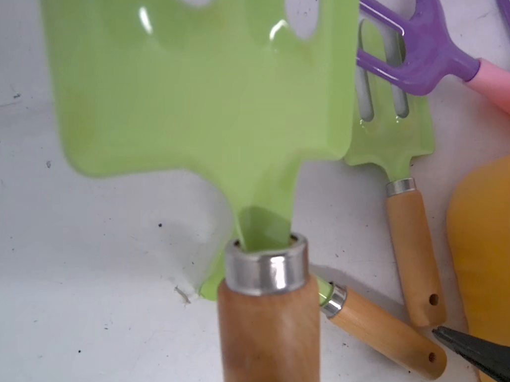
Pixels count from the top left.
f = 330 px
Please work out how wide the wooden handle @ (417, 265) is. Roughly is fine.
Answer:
2 cm.
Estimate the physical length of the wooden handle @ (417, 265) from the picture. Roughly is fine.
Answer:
8 cm.
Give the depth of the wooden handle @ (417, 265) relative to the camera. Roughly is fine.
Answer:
20 cm.
